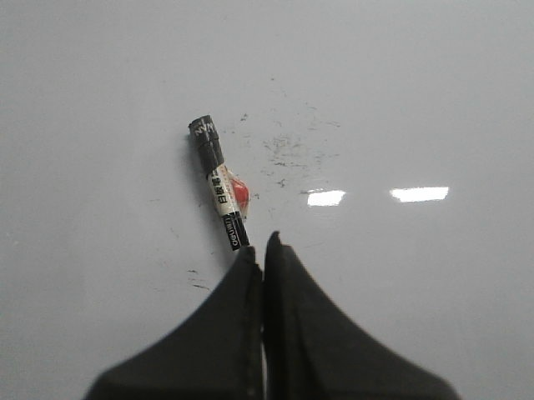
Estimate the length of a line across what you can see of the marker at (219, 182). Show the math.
Actual size ≈ 1.7 cm
Edge pixels: (209, 186), (231, 179)
Size in the image = sqrt((231 - 209)^2 + (186 - 179)^2) = 23 px
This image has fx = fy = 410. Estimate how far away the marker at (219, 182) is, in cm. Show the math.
Distance = focal length * actual size / size in the image = 410 * 1.7 / 23 = 30.3 cm
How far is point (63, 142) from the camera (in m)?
0.349
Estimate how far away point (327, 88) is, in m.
0.351
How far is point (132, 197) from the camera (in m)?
0.342
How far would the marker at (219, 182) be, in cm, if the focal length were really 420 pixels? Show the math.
Distance = focal length * actual size / size in the image = 420 * 1.7 / 23 = 31.0 cm
